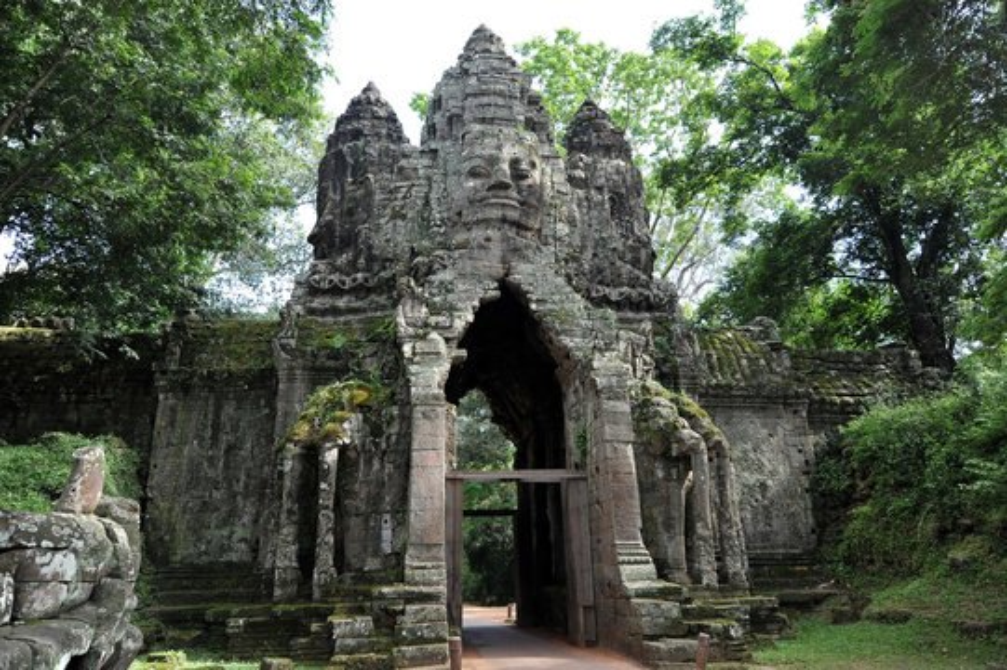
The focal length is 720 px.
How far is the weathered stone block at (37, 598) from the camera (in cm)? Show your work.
Edge pixels: (14, 600), (65, 600)
Physical size ≈ 29.9 cm
Size in pixels = 65 − 14 = 51 px
Distance = focal length × physical size ÷ size in pixels = 720 × 29.9 ÷ 51 = 422.1 cm
